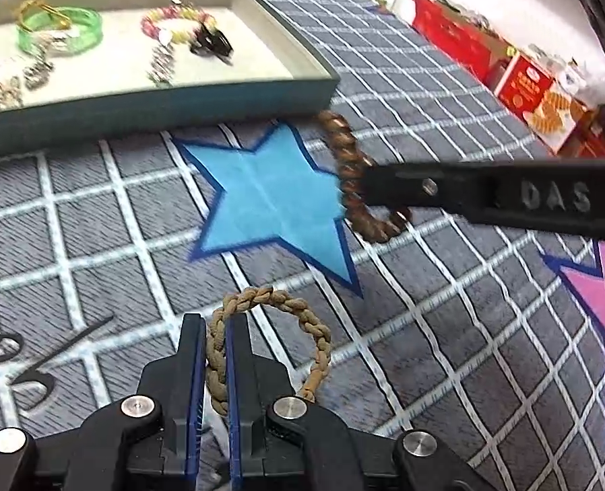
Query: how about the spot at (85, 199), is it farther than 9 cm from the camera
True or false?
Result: true
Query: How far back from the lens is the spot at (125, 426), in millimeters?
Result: 65 mm, roughly.
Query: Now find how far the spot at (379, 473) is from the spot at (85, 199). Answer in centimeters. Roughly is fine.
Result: Roughly 19 cm in a straight line.
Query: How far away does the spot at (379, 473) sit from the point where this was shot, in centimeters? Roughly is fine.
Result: Looks like 7 cm.
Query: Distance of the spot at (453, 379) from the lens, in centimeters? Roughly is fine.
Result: 20 cm or so.
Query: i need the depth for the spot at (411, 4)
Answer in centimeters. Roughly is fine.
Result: Estimated at 175 cm.
